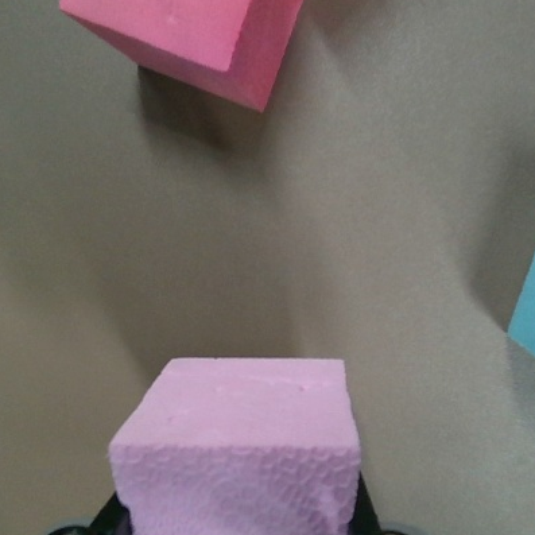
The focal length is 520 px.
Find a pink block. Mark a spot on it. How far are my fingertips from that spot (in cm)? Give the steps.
Where the fingertips would meet: at (246, 510), depth ≈ 16.4 cm
Pink block: at (235, 458), depth ≈ 12.1 cm
Ahead = object depth − fingertip depth = 12.1 − 16.4 = -4.3 cm
Right of the fingertips ≈ 0.0 cm
Down from the fingertips ≈ -2.9 cm
Total distance = √(ahead² + right² + down²) = √((-4.3)² + 0.0² + (-2.9)²) = 5.2 cm
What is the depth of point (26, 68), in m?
0.229
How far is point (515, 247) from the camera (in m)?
0.210
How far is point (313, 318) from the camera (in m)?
0.227
